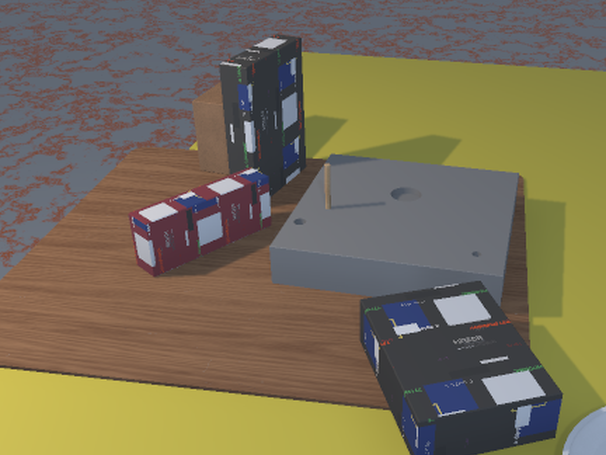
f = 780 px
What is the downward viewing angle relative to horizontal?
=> 29 deg
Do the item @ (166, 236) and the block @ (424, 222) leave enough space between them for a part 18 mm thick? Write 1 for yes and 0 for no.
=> 1
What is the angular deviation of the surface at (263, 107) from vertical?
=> 0 deg
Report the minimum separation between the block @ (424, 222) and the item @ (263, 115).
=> 43 mm
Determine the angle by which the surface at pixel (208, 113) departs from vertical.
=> 0 deg
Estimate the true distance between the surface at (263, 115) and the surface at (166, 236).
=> 159 mm
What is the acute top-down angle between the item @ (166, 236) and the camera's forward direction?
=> 50 deg
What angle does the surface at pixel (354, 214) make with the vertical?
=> 90 deg
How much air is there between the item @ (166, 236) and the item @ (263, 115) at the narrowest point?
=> 14 mm
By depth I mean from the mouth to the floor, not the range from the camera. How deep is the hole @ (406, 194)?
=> 6 mm
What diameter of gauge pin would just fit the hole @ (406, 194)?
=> 28 mm
